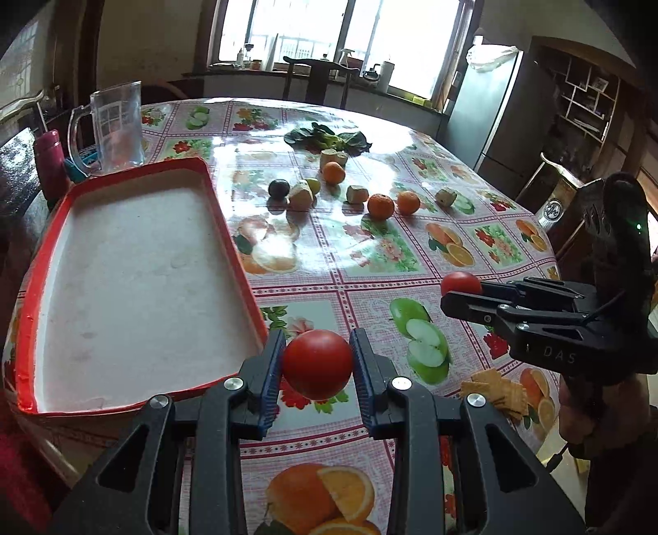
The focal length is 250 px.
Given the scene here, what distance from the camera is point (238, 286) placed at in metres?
0.20

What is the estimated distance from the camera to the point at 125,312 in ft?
0.52

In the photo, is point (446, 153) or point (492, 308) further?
point (446, 153)

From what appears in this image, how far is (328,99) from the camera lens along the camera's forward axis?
1342 millimetres

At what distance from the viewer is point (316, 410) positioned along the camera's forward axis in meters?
0.15

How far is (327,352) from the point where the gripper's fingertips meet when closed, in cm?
3.0

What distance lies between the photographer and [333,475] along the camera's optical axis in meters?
0.12

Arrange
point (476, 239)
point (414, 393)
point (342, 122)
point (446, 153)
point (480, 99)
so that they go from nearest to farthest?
point (414, 393), point (476, 239), point (342, 122), point (446, 153), point (480, 99)

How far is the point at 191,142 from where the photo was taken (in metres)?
0.38

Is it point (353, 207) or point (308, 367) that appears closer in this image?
point (308, 367)

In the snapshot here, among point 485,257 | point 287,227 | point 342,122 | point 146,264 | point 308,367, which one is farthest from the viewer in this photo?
point 342,122

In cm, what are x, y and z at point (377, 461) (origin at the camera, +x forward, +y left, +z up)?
(12.7, -4.0, -12.5)

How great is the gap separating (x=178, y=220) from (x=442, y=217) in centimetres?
38.1

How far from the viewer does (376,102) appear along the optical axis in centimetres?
143.7

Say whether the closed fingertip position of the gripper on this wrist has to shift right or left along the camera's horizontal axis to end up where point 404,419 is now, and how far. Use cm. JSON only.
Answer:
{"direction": "right", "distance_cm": 2.7}

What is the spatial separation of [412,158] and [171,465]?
62.1 centimetres

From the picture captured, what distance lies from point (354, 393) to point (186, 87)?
1.84 metres

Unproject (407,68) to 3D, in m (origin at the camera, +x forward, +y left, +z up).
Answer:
(1.346, -0.680, 1.500)

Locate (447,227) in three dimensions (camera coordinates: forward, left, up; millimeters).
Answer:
(351, -204, 65)

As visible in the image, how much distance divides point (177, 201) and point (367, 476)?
0.33m

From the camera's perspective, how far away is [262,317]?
15.6 centimetres

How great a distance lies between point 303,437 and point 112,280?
0.20 meters

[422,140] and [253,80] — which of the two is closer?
[422,140]

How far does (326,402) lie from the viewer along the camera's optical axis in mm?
153

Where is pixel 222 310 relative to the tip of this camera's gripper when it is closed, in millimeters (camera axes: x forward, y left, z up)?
(53, 72, 4)

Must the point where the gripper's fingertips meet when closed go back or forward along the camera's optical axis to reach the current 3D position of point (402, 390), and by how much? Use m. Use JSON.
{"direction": "back", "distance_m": 0.057}

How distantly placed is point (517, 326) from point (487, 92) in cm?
183.9
